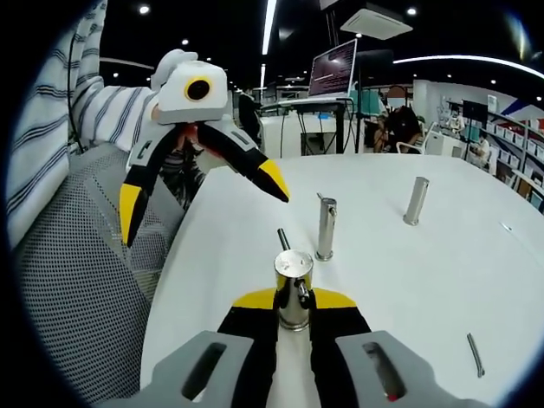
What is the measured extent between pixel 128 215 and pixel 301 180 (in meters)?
0.300

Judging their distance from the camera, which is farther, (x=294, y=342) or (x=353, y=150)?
(x=353, y=150)

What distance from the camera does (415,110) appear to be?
3769mm

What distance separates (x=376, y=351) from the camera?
40 mm

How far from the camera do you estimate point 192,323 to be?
0.385ft

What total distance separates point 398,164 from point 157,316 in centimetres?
59.9

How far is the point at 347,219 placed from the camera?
22.5 centimetres

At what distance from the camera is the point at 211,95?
0.157 metres

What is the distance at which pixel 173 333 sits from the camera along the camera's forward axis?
10.7 cm

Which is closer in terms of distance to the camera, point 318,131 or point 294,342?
point 294,342

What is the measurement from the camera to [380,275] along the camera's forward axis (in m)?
0.140

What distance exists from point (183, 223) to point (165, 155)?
12.1 centimetres

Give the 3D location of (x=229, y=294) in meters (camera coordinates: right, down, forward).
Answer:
(-0.038, 0.079, 0.144)

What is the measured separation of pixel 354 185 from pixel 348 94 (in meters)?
0.373

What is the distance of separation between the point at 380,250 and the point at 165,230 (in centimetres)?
27.8

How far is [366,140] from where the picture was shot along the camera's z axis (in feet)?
6.399

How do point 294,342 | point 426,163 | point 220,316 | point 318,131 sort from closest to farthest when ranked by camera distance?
point 294,342
point 220,316
point 426,163
point 318,131

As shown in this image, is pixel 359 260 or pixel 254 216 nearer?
pixel 359 260

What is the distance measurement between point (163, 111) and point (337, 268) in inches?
9.06

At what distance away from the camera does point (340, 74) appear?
1.636 feet

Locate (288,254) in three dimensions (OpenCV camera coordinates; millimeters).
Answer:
(8, 26, 92)

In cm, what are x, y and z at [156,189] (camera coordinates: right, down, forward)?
(-18.0, -2.4, 24.3)

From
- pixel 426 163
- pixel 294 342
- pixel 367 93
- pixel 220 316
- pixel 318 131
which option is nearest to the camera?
pixel 294 342
